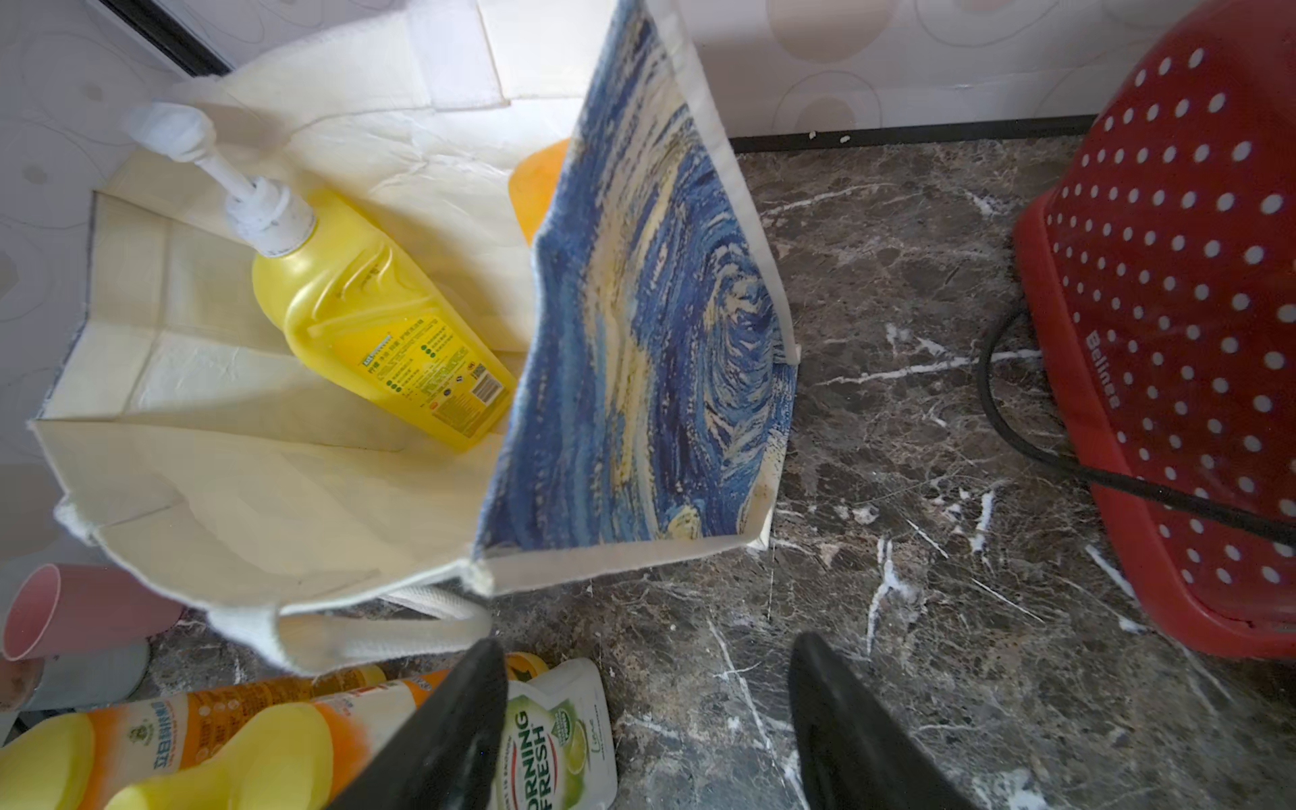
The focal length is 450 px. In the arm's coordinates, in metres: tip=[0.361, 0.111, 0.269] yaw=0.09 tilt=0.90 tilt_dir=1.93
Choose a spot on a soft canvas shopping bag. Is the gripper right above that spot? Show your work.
Soft canvas shopping bag: at (646, 317)
Where the gripper would land: (762, 623)
Error right in the picture ≈ -0.004 m
Error up in the picture ≈ 0.084 m
Picture right, in the arm's axes = (cos(yaw), sin(yaw)) = (cos(0.09), sin(0.09)) = (0.996, 0.090)
Picture up, in the arm's axes = (-sin(yaw), cos(yaw)) = (-0.090, 0.996)
Move = error right · picture right + error up · picture up = -0.004 · (0.996, 0.090) + 0.084 · (-0.090, 0.996) = (-0.012, 0.083) m
New position = tip + move = (0.361, 0.111) + (-0.012, 0.083) = (0.349, 0.194) m
Length of the move = √((-0.012)² + 0.083²) = 0.084 m
Lined up (within 0.02 m)? 0.084 ≥ 0.02, so no
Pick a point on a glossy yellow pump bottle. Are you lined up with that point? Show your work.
Glossy yellow pump bottle: at (364, 331)
Where the gripper would land: (762, 623)
Error right in the picture ≈ -0.218 m
Error up in the picture ≈ 0.157 m
Picture right, in the arm's axes = (cos(yaw), sin(yaw)) = (cos(0.09), sin(0.09)) = (0.996, 0.090)
Picture up, in the arm's axes = (-sin(yaw), cos(yaw)) = (-0.090, 0.996)
Move = error right · picture right + error up · picture up = -0.218 · (0.996, 0.090) + 0.157 · (-0.090, 0.996) = (-0.231, 0.137) m
New position = tip + move = (0.361, 0.111) + (-0.231, 0.137) = (0.130, 0.248) m
Length of the move = √((-0.231)² + 0.137²) = 0.269 m
Lined up (within 0.02 m)? 0.269 ≥ 0.02, so no
